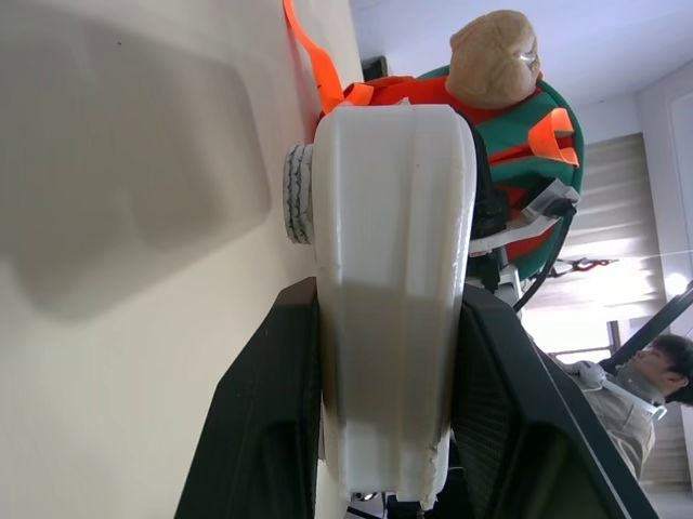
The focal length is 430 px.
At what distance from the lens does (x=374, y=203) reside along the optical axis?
0.074 metres

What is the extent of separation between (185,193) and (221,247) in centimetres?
2.9

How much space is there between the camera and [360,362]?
3.10 inches

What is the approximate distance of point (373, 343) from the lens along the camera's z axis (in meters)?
0.077

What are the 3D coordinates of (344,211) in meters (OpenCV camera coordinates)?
(0.000, -0.008, 0.074)

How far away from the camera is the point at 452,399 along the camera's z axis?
0.269 feet

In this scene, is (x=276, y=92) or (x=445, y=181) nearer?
(x=445, y=181)

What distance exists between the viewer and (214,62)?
18.7 centimetres

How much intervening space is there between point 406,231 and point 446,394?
0.032 m

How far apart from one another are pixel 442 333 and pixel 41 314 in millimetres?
99

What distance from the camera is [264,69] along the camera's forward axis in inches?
9.19

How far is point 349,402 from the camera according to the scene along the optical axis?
3.24 inches

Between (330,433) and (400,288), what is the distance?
0.117 feet

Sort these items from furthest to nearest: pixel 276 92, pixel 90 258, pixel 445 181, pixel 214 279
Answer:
1. pixel 276 92
2. pixel 214 279
3. pixel 90 258
4. pixel 445 181

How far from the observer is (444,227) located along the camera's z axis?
2.86 inches

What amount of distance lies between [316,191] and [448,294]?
0.095 ft

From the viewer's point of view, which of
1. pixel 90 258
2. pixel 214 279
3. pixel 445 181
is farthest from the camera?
pixel 214 279

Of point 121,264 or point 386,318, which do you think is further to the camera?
point 121,264

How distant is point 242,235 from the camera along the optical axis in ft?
0.648

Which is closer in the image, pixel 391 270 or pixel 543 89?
pixel 391 270

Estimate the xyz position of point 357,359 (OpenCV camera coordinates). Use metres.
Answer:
(0.002, 0.018, 0.079)

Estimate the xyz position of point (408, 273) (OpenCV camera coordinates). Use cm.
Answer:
(1.1, 0.2, 7.4)

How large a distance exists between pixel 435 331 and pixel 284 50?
0.242m
